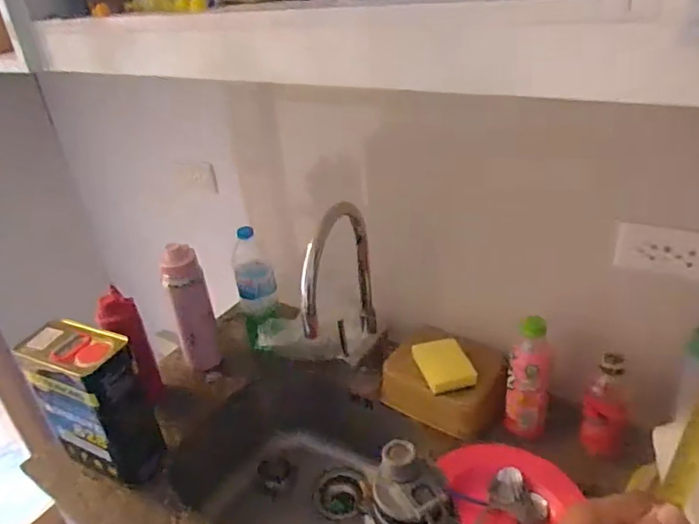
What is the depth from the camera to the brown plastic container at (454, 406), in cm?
90.3
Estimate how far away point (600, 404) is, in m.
0.73
